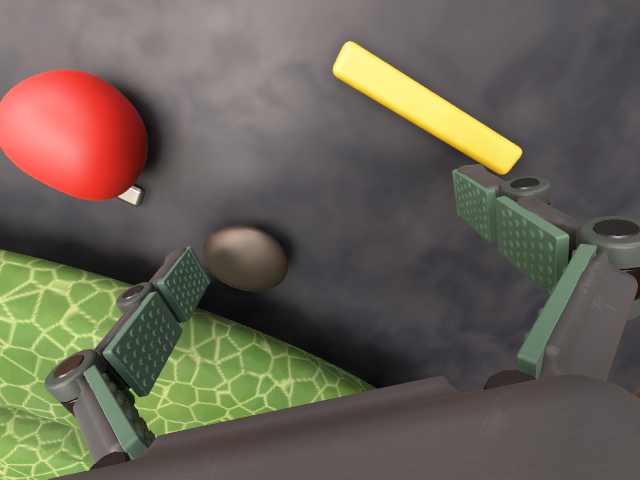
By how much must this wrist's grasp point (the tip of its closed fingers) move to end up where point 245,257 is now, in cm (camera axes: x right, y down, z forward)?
(-4.7, 1.6, 2.9)

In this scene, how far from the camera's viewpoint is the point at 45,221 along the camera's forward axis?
213 mm

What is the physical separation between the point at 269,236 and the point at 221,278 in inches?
1.85

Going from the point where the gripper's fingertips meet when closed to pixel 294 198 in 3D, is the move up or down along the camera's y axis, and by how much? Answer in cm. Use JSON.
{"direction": "up", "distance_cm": 2.1}

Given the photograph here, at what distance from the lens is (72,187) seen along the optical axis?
5.88 inches

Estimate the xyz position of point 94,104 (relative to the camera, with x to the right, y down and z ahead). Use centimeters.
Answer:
(-10.1, -6.1, 14.5)

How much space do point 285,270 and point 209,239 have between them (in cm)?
5.2

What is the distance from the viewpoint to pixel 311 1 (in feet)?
0.525

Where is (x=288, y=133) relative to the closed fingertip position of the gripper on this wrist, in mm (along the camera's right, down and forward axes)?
(-19, -57, 18)

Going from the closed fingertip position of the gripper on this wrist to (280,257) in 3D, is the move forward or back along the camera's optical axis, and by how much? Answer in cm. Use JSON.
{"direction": "forward", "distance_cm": 3.4}

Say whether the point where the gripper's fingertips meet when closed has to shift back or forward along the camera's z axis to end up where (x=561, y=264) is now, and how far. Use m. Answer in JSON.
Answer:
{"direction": "back", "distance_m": 0.076}

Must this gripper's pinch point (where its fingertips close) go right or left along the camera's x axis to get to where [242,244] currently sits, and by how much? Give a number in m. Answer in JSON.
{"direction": "left", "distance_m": 0.048}

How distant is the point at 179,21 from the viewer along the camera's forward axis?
0.163 meters

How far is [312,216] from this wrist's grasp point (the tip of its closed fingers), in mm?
44

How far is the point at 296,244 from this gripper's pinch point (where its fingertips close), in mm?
56

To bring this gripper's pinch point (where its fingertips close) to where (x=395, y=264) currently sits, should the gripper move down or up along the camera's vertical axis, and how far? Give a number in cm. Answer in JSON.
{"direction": "down", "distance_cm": 2.3}

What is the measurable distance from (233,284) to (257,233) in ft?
0.145

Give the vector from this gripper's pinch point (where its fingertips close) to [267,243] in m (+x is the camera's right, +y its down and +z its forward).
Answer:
(-0.033, 0.007, 0.028)

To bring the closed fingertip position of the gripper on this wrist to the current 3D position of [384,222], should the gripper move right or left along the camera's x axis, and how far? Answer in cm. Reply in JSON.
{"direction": "right", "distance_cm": 4.2}

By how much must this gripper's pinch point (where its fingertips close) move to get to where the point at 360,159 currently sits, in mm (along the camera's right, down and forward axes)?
(24, -44, 26)
